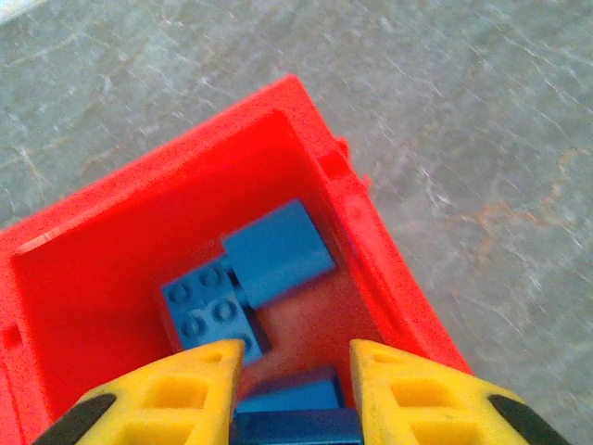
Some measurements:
(1) What lateral correction lines the TCP up with the blue brick at column 207, row 312? Give it in centimeters.
Solution: 4.2 to the left
(2) How far left or right of the fingertips is the blue lego at column 279, row 252? Give it in centimeters.
Solution: 0.9 to the left
(3) Approach-axis distance from fingertips to the blue brick at column 207, row 312, please. Give it in centimeters. Digits only.
Solution: 5.8
